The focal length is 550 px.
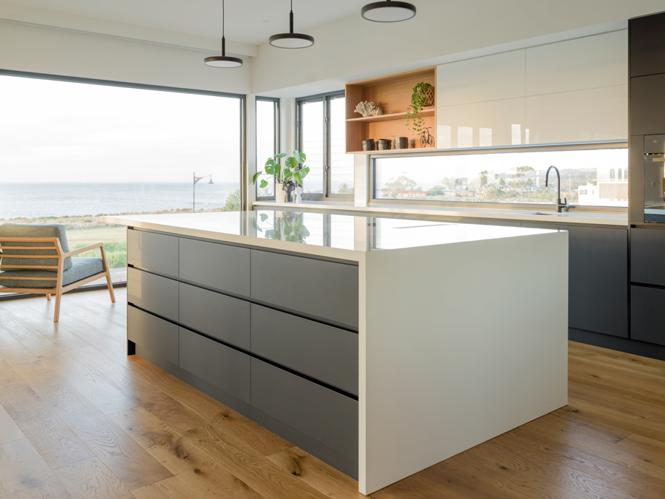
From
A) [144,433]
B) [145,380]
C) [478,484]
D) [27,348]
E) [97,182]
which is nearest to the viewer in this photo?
[478,484]

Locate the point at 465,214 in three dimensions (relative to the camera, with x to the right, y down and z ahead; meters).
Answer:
(1.04, -0.27, 4.36)

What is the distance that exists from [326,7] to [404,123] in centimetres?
136

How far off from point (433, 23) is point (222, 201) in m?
3.47

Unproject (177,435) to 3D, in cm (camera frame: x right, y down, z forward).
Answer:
(-66, 79, 235)

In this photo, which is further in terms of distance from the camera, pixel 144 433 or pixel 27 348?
pixel 27 348

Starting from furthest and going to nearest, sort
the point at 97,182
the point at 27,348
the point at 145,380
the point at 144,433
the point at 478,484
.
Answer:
the point at 97,182 → the point at 27,348 → the point at 145,380 → the point at 144,433 → the point at 478,484

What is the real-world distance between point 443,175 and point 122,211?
352cm

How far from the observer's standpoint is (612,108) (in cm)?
371

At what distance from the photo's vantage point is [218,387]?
2.69 meters

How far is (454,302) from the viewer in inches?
81.3

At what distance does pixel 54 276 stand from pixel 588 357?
3.96 m

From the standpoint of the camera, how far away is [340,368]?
192cm

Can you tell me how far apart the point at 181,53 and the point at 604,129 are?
4.52 m

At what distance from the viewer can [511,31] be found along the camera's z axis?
4035 millimetres

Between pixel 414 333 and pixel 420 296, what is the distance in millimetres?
130

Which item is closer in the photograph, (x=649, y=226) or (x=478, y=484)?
(x=478, y=484)

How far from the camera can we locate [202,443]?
7.45 ft

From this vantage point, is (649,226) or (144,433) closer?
(144,433)

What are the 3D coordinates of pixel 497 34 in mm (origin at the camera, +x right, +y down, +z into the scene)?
(1231, -1602, 4129)

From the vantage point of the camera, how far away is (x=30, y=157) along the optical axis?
18.1 ft

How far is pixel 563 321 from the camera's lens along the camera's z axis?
2574mm

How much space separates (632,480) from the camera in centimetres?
196
